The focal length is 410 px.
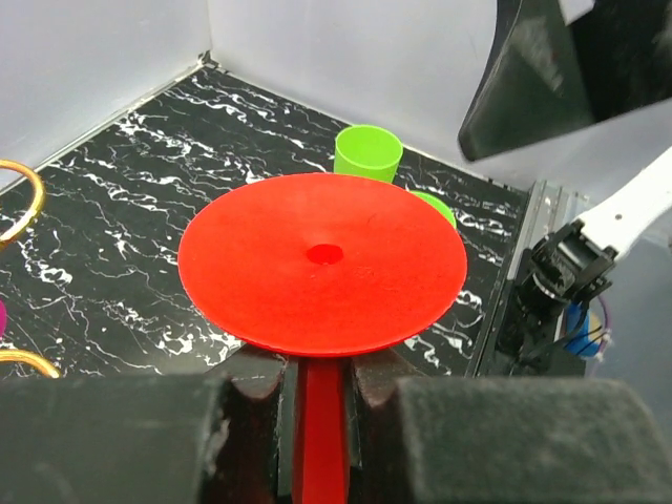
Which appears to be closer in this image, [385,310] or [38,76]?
[385,310]

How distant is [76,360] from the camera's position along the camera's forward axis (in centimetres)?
46.4

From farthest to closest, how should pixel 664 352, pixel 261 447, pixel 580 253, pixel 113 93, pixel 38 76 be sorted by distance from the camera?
pixel 113 93 > pixel 38 76 > pixel 664 352 > pixel 580 253 > pixel 261 447

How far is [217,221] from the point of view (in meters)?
0.11

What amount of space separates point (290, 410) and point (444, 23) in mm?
712

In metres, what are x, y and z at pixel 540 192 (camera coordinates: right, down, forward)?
(0.385, -0.113, 0.742)

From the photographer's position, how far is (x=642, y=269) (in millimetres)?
656

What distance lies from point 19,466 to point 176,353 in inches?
19.34

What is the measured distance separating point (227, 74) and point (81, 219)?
1.502 feet

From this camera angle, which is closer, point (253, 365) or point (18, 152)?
point (253, 365)

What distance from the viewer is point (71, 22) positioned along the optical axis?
0.62 meters

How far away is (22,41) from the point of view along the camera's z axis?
1.881 feet

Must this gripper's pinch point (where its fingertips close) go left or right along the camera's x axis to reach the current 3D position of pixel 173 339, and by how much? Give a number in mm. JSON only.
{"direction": "left", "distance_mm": 184}

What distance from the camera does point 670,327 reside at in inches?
23.28

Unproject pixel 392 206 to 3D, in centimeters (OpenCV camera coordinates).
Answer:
(1.9, -1.5, 12.4)

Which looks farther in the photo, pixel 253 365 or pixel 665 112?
pixel 665 112

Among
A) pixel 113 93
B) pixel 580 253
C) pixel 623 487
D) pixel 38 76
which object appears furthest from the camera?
pixel 113 93

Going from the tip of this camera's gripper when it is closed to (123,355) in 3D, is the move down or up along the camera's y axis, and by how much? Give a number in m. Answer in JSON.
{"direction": "down", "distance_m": 0.098}

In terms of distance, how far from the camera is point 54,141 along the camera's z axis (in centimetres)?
66.7

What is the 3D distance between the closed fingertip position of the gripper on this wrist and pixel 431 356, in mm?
408

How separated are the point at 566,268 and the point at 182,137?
0.63m

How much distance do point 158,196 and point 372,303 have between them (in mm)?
610

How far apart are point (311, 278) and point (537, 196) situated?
0.74 metres

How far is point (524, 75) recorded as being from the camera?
17.1cm

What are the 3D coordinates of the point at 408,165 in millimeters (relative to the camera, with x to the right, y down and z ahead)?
(148, -164, 757)

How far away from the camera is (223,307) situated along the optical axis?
91 mm

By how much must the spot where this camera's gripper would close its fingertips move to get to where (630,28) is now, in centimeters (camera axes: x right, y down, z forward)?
(12.7, -11.3, 2.0)
